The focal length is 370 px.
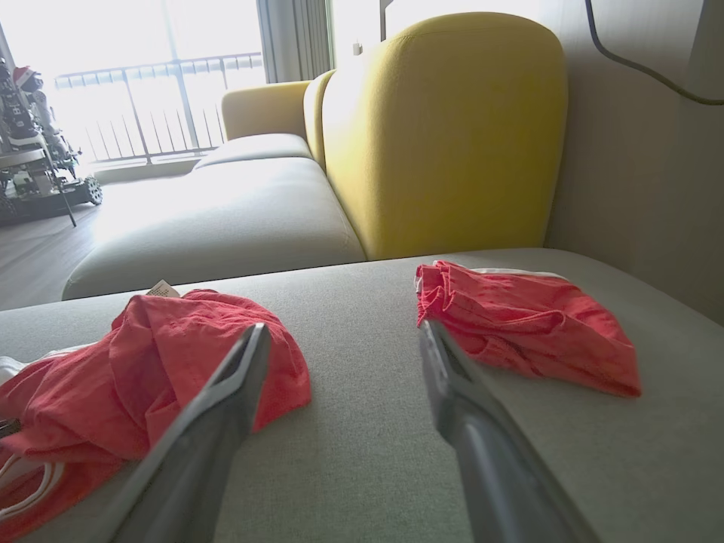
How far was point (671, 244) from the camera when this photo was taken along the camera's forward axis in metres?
0.501

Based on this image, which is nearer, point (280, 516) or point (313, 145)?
point (280, 516)

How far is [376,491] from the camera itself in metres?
0.216

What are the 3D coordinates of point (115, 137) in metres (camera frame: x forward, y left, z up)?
(3.158, 2.203, 1.199)

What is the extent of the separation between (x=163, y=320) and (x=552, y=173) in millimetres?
588

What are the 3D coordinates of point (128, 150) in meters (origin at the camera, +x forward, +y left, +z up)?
(3.220, 2.110, 1.099)

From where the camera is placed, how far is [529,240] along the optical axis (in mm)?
640

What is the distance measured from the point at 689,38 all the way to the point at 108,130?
12.770ft

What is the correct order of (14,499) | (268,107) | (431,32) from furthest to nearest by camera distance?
(268,107) > (431,32) > (14,499)

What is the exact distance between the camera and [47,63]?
2.835 metres

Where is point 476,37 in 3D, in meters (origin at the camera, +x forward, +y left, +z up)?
(0.521, -0.159, 0.325)

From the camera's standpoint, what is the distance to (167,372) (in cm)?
20.5

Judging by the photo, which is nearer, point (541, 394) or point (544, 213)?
point (541, 394)

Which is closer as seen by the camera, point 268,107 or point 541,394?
point 541,394

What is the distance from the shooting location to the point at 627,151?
0.491 meters

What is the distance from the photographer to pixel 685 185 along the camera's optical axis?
467 mm

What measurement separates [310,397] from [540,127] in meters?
0.515

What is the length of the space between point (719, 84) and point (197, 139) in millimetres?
3613

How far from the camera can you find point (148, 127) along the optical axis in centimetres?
318.6

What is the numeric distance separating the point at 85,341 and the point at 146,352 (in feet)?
0.678

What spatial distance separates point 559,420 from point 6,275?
2.099m

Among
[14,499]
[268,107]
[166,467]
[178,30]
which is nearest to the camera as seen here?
[166,467]

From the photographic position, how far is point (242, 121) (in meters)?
2.492
